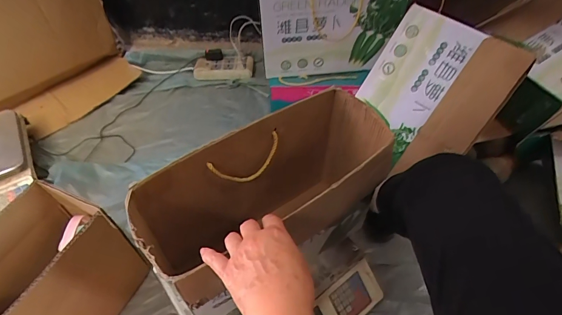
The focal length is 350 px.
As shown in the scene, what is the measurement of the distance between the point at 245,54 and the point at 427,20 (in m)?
0.657

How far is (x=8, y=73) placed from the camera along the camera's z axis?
1041 mm

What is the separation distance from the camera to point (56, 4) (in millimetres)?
1023

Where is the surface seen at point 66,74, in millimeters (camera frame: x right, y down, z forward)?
(-698, -269, 1140)

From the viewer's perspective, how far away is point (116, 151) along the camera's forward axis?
1.015 metres

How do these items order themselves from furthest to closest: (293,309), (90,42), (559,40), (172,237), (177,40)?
1. (177,40)
2. (90,42)
3. (559,40)
4. (172,237)
5. (293,309)

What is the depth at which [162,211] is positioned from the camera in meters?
0.516

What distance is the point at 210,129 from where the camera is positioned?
3.462ft

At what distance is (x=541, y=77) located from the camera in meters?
0.782

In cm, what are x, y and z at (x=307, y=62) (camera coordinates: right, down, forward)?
(6.9, -25.1, 93.6)

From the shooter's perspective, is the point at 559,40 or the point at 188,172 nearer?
the point at 188,172

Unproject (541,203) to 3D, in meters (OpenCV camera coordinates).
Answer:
(0.687, 0.121, 0.938)

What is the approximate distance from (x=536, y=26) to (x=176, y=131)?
0.970 metres

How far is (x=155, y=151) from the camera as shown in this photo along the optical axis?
3.264 feet

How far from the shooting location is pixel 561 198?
0.732 meters

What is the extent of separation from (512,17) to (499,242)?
1.822 ft

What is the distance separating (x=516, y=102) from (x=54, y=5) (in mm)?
1252

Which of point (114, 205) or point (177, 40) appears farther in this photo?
point (177, 40)

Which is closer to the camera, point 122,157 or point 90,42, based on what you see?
point 122,157

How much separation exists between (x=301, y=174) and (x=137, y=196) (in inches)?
13.60

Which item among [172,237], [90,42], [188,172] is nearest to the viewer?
[188,172]

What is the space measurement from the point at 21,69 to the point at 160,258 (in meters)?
1.007

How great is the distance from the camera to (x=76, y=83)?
1.155m
